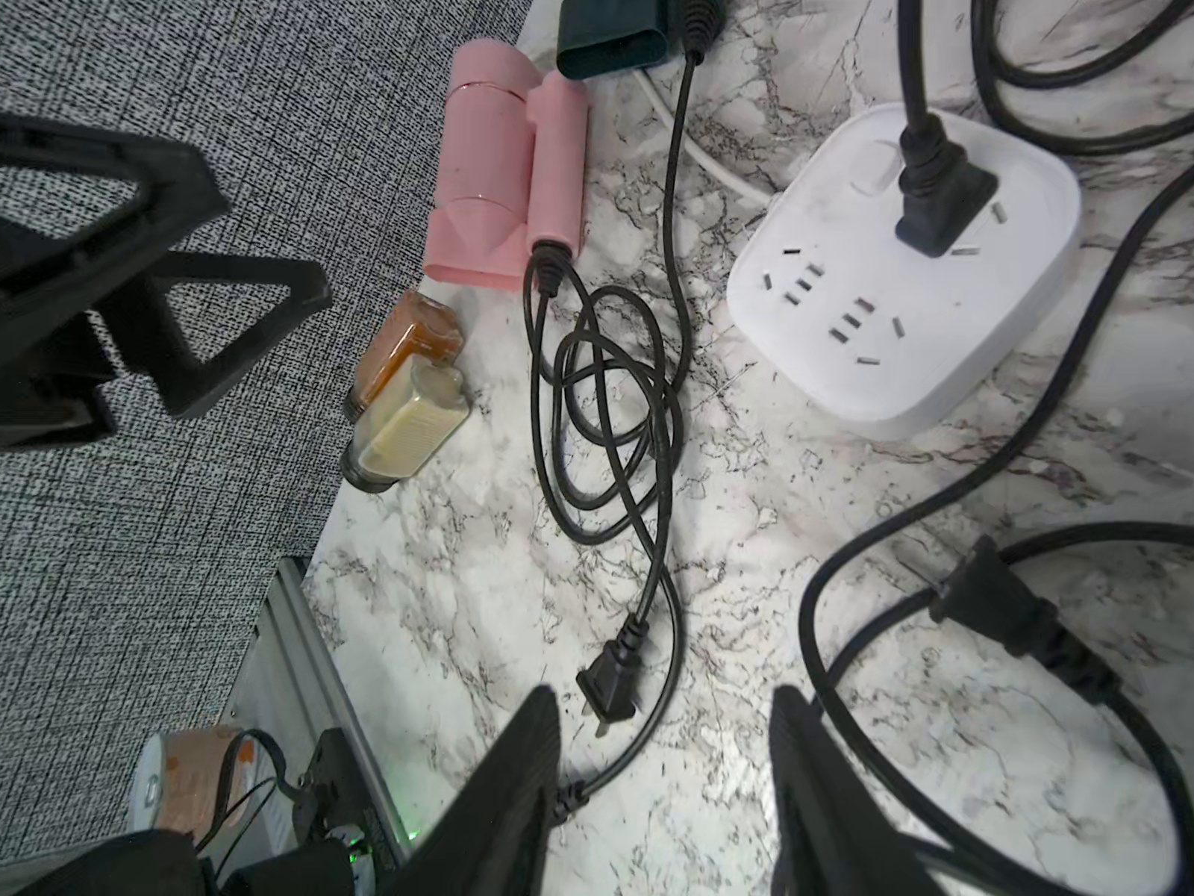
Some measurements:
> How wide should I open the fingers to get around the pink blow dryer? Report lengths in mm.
It measures about 95 mm.
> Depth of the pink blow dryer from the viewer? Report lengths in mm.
It's 323 mm away.
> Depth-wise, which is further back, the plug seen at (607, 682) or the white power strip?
Probably the plug.
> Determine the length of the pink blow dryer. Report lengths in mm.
153 mm end to end.
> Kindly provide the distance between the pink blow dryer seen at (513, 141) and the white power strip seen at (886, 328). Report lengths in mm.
272 mm or so.
